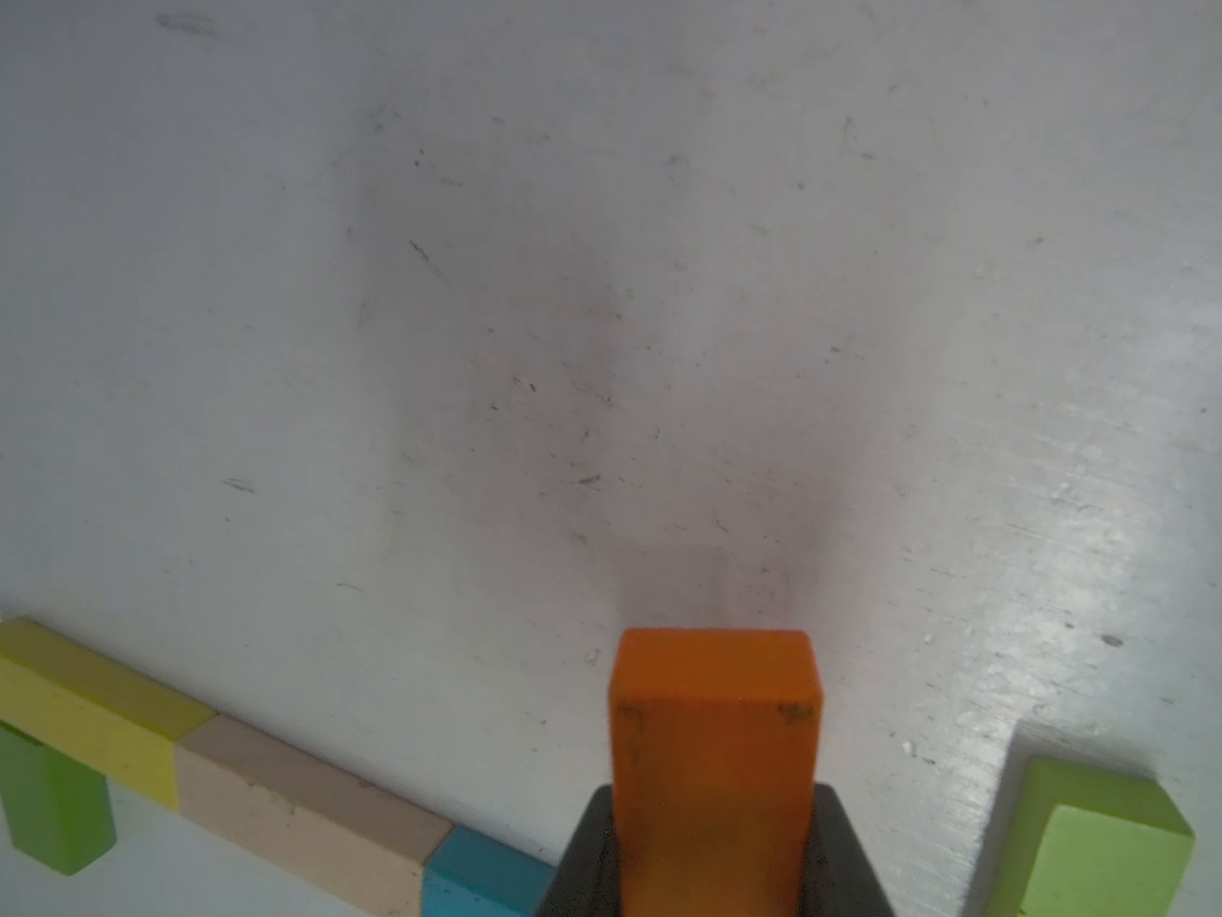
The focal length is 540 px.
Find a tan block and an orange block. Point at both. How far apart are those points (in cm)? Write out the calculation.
Tan block: pixel (353, 839), depth ≈ 15.0 cm
Orange block: pixel (716, 697), depth ≈ 6.8 cm
Gap across the image ≈ 11.4 cm
Depth gap = 15.0 − 6.8 = 8.2 cm
Distance = √(gap across the image² + depth gap²) = √(11.4² + 8.2²) = 14.0 cm
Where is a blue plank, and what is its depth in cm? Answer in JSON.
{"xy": [483, 886], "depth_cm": 14.3}
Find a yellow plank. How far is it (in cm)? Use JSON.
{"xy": [115, 721], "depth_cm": 16.1}
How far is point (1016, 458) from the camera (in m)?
0.094
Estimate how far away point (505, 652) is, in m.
0.134
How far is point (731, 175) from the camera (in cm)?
9.3
